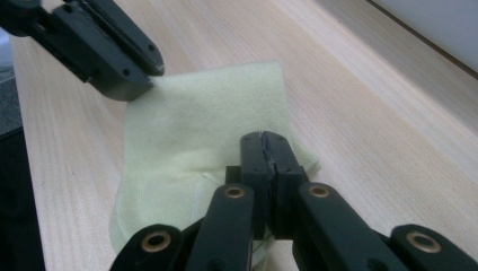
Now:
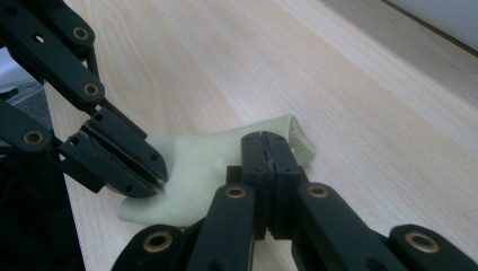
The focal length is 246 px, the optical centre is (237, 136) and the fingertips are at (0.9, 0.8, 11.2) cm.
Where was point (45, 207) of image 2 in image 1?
[11, 222]
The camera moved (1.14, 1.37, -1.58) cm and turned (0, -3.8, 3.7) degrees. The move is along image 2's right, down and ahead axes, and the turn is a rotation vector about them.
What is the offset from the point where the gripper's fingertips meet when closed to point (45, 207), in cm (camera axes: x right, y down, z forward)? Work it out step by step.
Same point in image 1: (11, 222)
Lens distortion: small
Corrected for the turn = (11, 222) rotated by (0, 3.8, -3.7) degrees = (45, 230)
Shift in y = 230 - 207 = 23 px
Pixels from centre = 230 - 136 = 94 px
Depth = (focal length · move down - pixels from centre · move ahead) / shift = (246 · 1.37 - 94 · (-1.58)) / 23 = (337.02 - (-148.52)) / 23 = 485.54 / 23 = 21.1 cm
Right of the camera ≈ -16.7 cm
Down from the camera ≈ 6.2 cm
From the fingertips = (right, down, depth) - fingertips = (-16.7, 6.2, 21.1) - (0.9, 0.8, 11.2) = (-17.6, 5.4, 9.9) cm
Between the fingers? no
